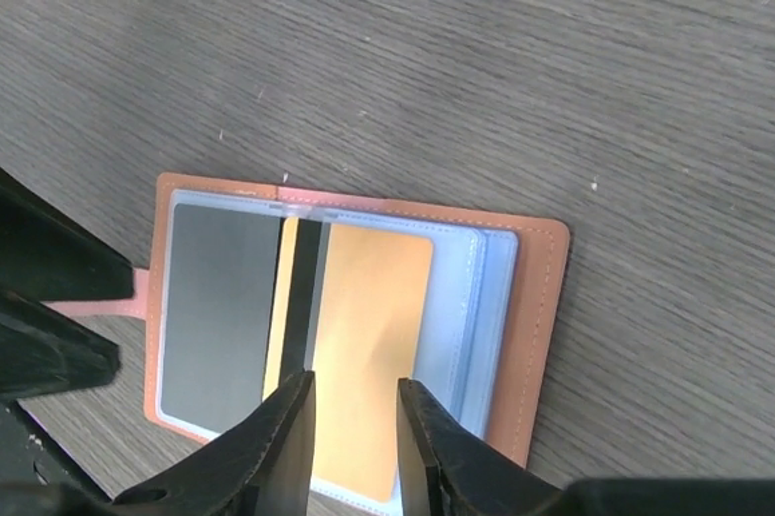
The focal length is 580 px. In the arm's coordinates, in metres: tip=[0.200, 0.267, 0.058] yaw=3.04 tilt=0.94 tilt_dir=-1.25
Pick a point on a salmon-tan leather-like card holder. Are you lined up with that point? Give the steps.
Salmon-tan leather-like card holder: at (368, 290)
Going straight down, the gripper lands at: (421, 368)
Offset right in the picture: about -0.011 m
Offset up in the picture: about 0.026 m
Picture right, in the arm's axes = (cos(yaw), sin(yaw)) = (cos(3.04), sin(3.04)) = (-0.995, 0.101)
Picture up, in the arm's axes = (-sin(yaw), cos(yaw)) = (-0.101, -0.995)
Move = offset right * picture right + offset up * picture up = -0.011 * (-0.995, 0.101) + 0.026 * (-0.101, -0.995) = (0.008, -0.027) m
New position = tip + move = (0.200, 0.267) + (0.008, -0.027) = (0.208, 0.240) m
Length of the move = sqrt(0.008^2 + (-0.027)^2) = 0.028 m
Lined up (within 0.02 m)? 0.028 >= 0.02, so no
